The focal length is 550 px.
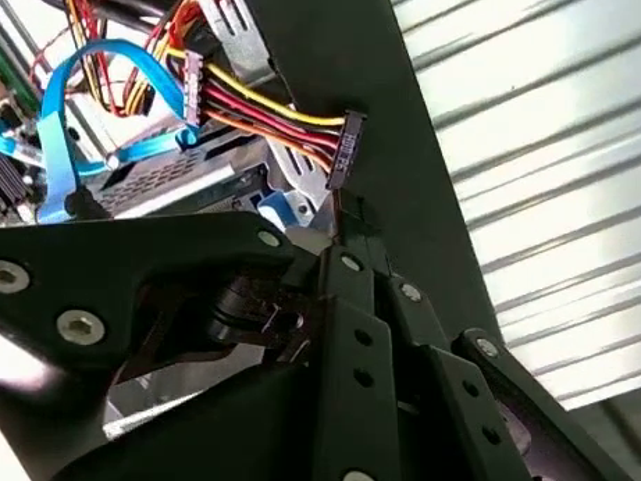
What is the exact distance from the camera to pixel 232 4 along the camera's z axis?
0.506 feet

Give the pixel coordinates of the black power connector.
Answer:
(344, 155)

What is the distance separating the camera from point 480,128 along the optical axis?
1.166ft

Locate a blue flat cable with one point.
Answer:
(54, 142)

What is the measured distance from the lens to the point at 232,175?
0.664 feet

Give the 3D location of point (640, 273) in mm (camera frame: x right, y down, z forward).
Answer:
(240, 25, 414)

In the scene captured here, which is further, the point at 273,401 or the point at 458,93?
the point at 458,93

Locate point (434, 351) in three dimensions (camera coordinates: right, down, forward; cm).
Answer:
(2.1, 2.1, 10.3)

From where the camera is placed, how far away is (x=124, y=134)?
1.094ft

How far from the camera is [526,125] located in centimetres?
35.6

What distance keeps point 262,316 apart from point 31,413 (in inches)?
2.06

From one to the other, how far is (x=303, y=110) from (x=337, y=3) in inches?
1.22

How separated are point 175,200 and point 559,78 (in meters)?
0.26

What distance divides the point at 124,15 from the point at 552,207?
29.5 cm

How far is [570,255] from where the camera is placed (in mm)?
405

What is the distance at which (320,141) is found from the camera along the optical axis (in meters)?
0.16

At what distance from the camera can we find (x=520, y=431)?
0.11 meters

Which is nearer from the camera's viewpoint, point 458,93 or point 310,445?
point 310,445

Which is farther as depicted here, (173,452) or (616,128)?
(616,128)
